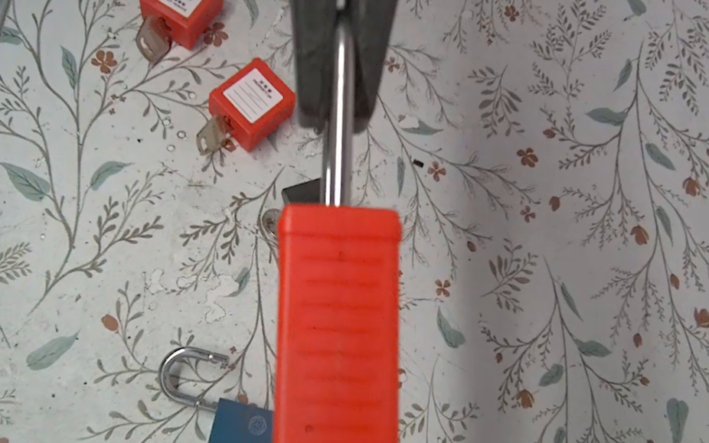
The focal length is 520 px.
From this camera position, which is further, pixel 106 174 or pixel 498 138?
pixel 498 138

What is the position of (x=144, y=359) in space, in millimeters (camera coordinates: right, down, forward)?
(-123, 76, 287)

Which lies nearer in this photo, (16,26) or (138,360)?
(138,360)

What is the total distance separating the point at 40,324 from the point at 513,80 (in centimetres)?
38.0

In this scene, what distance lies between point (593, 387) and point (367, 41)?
33.5cm

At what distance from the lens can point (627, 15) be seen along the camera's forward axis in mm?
504

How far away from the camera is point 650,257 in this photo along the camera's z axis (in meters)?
0.413

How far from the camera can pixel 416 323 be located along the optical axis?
34.1 centimetres

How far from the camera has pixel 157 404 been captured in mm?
280

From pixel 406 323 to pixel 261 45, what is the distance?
21.4cm

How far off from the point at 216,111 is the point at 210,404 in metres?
0.176

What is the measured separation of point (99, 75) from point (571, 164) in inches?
13.88

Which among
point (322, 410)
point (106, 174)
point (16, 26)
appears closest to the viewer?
point (322, 410)

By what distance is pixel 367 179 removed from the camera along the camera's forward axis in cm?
37.0

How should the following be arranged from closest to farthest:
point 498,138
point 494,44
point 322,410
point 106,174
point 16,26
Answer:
point 322,410 < point 106,174 < point 16,26 < point 498,138 < point 494,44

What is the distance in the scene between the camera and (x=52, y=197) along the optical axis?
1.009 feet

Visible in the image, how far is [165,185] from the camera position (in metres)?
0.330

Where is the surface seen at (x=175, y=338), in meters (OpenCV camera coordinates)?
(-0.107, 0.066, 0.297)

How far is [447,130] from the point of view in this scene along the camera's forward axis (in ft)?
1.325

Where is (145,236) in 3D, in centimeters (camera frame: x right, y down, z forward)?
(-13.0, 0.9, 31.4)

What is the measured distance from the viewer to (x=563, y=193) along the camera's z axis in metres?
0.412

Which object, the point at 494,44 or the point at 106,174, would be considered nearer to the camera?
the point at 106,174

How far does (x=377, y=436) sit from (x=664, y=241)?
1.375 ft
